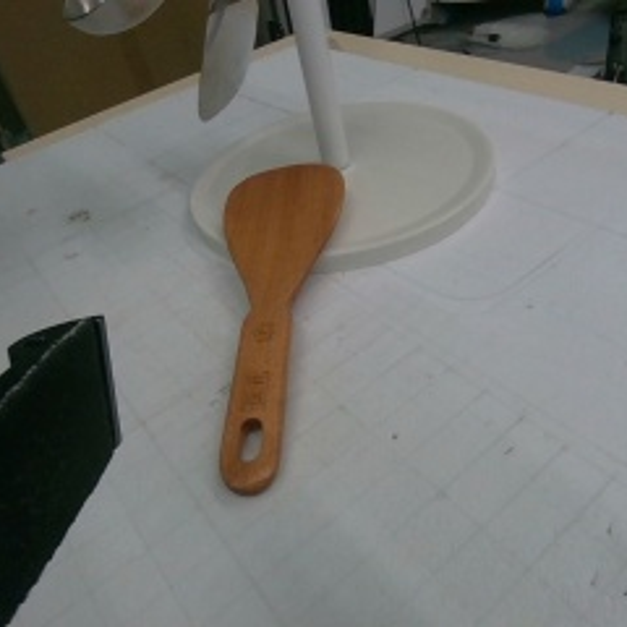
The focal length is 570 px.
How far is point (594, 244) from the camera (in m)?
0.300
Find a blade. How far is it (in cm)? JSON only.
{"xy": [220, 58], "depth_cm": 34.3}
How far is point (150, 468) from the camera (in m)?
0.240
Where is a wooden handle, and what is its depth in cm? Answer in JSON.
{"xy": [252, 424], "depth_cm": 23.9}
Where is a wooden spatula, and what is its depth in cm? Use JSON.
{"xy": [283, 207], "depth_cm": 34.0}
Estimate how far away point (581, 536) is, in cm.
18.8
